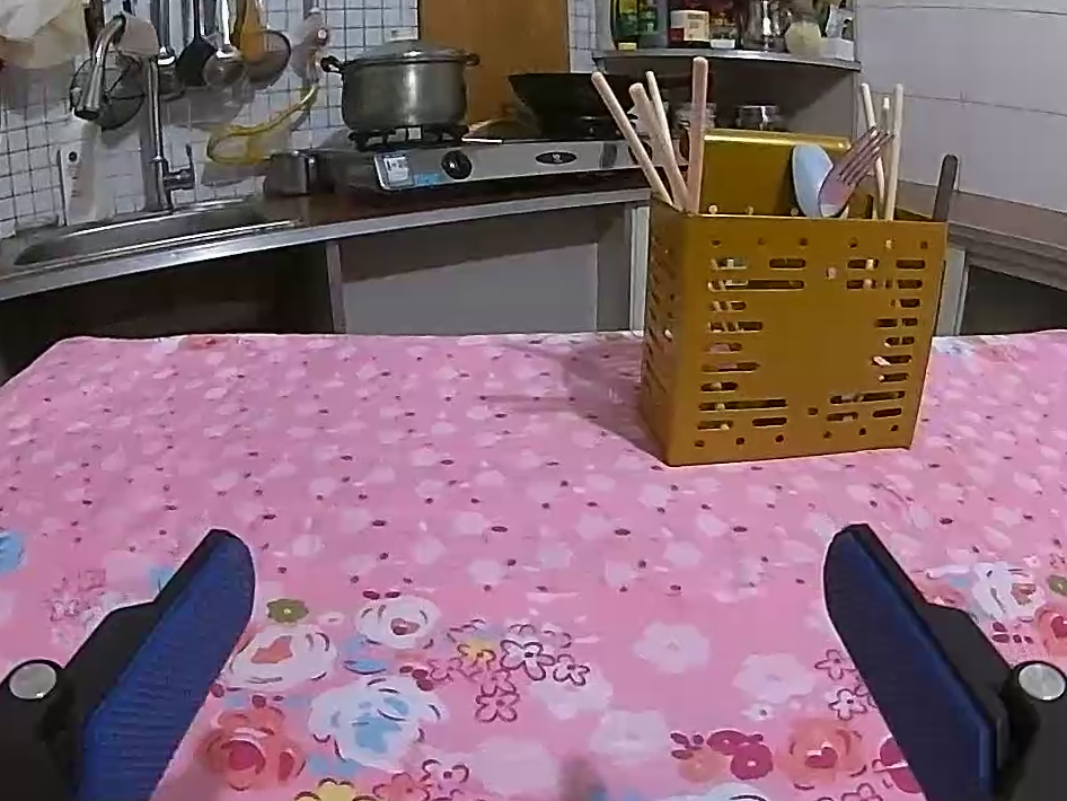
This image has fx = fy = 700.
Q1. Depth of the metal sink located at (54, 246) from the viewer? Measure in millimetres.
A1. 1024 millimeters

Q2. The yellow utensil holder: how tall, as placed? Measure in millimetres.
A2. 116 millimeters

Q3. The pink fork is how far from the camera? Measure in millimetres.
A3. 366 millimeters

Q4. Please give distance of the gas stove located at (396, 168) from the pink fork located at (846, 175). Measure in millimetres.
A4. 870 millimeters

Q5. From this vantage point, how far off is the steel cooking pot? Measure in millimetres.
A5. 1198 millimeters

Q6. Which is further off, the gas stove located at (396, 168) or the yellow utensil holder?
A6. The gas stove

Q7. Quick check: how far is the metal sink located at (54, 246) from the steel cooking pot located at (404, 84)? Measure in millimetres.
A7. 710 millimeters

